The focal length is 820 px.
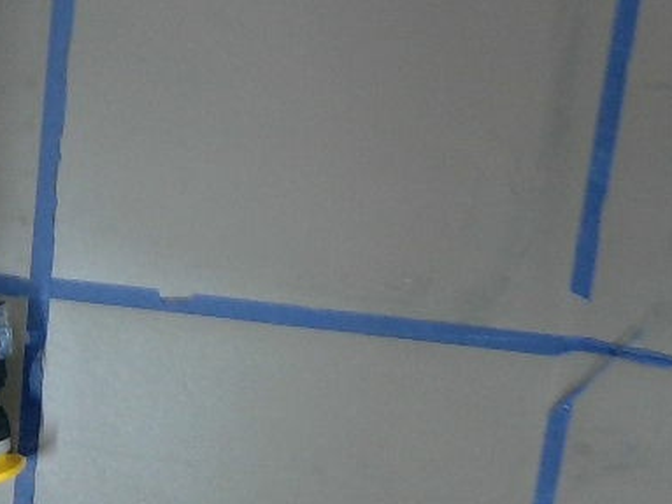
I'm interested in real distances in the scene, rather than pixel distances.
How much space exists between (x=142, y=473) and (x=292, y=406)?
77 millimetres

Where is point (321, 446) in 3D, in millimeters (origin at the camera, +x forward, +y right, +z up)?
(370, -6, -90)

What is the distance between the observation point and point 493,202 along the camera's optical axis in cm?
36.3

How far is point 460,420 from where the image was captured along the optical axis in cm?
36.9

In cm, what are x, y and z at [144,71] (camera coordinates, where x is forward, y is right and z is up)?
(35.9, -8.3, 7.8)

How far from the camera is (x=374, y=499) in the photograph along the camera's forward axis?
371 millimetres

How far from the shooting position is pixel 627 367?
1.205ft

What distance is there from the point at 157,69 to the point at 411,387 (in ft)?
0.591

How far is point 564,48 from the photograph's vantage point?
1.177ft

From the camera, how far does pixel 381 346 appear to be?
1.204ft

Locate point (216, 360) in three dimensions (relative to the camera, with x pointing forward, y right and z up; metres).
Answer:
(0.367, -0.054, -0.050)

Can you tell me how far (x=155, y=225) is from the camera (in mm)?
364

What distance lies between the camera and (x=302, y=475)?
0.371m

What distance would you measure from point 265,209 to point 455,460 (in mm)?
143

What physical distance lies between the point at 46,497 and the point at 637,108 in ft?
1.049

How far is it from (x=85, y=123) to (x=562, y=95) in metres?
0.208

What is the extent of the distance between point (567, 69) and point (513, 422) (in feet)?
0.516

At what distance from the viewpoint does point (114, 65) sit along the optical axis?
14.13 inches
